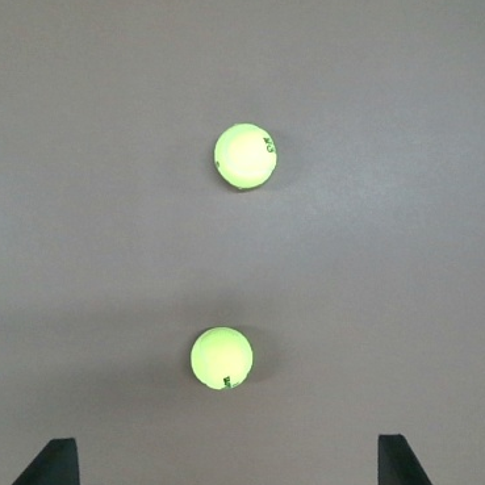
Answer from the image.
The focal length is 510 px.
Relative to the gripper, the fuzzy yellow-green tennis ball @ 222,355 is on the left.
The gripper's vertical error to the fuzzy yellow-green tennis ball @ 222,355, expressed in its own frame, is 8.6 cm down.
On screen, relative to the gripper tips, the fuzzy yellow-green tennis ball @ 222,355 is higher.
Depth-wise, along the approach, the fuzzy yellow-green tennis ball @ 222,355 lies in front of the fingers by 37.2 cm.
